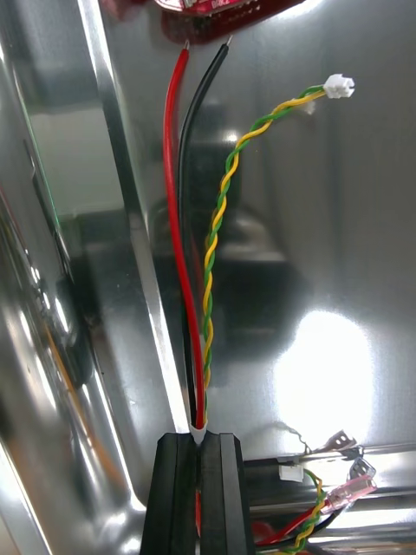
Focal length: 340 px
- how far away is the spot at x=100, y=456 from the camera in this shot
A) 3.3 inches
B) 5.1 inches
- B) 5.1 inches
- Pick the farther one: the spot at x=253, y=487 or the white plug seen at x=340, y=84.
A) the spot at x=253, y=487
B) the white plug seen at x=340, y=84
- A) the spot at x=253, y=487
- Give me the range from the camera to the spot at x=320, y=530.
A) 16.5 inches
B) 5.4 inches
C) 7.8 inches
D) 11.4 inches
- B) 5.4 inches
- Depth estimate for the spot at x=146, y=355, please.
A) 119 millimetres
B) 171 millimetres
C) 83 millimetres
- A) 119 millimetres
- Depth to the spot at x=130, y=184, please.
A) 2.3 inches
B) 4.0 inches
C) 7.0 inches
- B) 4.0 inches
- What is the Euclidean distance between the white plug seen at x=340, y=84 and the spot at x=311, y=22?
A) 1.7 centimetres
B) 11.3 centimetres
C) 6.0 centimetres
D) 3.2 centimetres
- A) 1.7 centimetres
